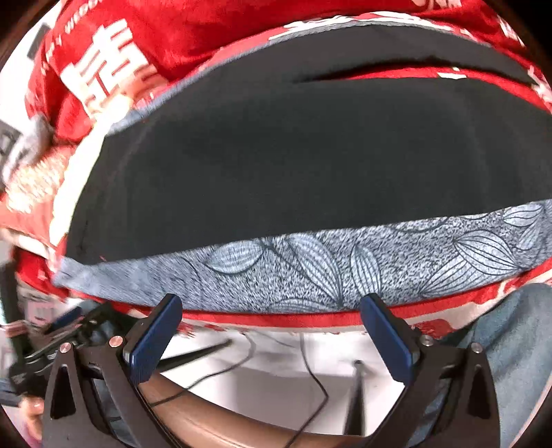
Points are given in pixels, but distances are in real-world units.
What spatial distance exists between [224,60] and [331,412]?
2.676 feet

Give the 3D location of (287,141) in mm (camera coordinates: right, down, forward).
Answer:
(12, -67, 141)

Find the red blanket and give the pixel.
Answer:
(155, 45)

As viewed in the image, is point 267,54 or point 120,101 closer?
point 267,54

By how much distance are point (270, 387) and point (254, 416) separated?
135mm

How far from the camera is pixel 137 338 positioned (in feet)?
0.229

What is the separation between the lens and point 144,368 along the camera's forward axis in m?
0.064

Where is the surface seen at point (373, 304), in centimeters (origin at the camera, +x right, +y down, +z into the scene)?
(5.1, 3.4, 9.3)

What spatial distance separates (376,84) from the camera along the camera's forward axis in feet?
0.379

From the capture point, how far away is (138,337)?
71mm

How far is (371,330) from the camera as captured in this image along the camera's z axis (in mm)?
92

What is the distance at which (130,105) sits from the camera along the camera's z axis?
1.297 ft

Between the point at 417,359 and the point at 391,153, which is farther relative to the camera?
the point at 391,153

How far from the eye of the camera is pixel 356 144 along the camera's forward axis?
0.400 ft

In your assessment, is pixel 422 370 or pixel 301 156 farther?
pixel 301 156

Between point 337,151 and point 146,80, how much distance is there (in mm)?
555

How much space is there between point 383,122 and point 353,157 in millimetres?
35

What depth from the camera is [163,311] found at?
0.302ft
